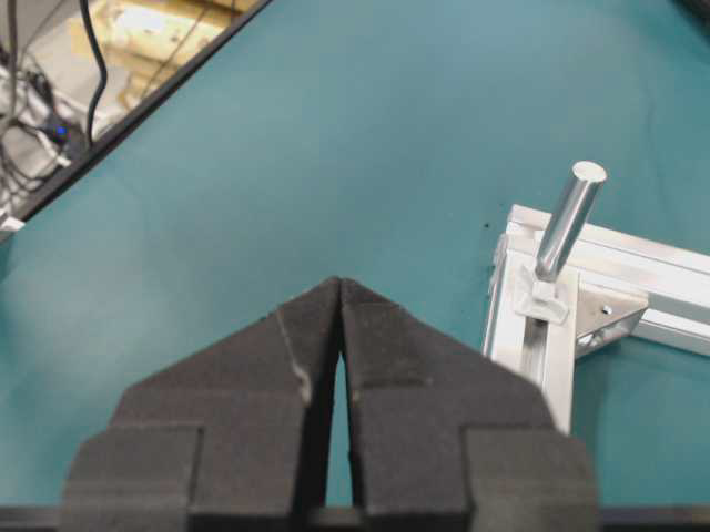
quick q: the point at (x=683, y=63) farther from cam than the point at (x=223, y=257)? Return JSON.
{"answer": true}
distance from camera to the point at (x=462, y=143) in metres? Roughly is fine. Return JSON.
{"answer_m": 0.39}
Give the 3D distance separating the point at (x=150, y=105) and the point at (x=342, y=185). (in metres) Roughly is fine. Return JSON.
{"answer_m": 0.11}
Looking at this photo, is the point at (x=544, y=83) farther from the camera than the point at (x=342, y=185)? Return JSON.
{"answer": true}
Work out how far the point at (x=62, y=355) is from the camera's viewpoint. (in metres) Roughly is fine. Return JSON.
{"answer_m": 0.27}
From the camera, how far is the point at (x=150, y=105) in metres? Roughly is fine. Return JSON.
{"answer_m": 0.37}
